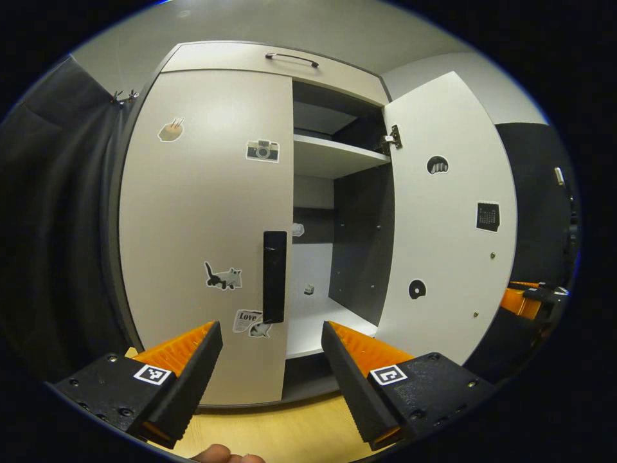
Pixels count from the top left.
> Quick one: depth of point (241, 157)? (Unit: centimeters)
24.7 centimeters.
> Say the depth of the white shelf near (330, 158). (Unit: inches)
16.3 inches.
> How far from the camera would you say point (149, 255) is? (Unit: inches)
8.0 inches.
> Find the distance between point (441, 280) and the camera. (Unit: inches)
11.0 inches.
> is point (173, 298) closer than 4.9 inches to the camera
No.
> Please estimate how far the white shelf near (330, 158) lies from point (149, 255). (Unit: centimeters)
39.0 centimeters.
